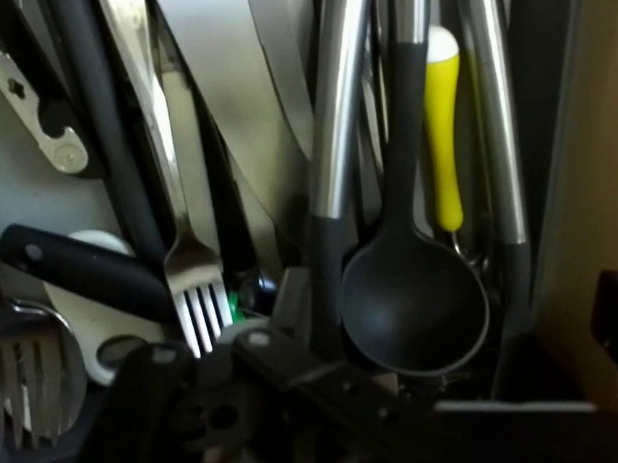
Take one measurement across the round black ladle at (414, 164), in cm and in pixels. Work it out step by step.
Real span: about 16.5 cm
Opposite edges: (414, 43), (414, 375)
Span in pixels = 375 - 43 = 332 px
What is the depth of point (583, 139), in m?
0.29
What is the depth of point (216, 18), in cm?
22.7
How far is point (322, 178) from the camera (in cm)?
24.6
